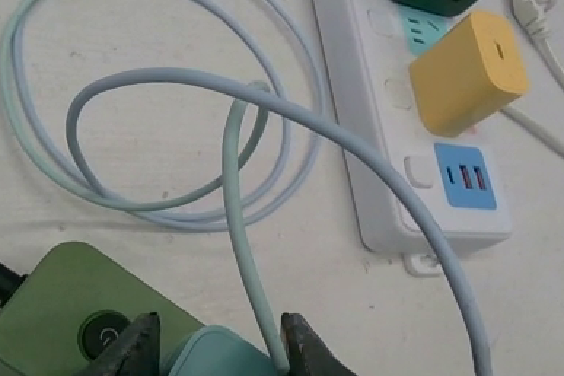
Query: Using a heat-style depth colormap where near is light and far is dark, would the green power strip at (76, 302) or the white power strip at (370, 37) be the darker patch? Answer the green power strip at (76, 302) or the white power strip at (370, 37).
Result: the white power strip
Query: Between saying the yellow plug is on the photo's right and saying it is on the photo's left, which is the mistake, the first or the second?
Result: the second
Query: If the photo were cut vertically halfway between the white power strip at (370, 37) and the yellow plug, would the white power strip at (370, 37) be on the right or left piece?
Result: left
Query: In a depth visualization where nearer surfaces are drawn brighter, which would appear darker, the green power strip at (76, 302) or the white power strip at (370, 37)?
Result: the white power strip
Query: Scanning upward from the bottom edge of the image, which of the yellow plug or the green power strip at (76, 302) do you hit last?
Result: the yellow plug
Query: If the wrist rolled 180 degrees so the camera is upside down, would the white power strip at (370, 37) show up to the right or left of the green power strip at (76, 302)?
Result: left
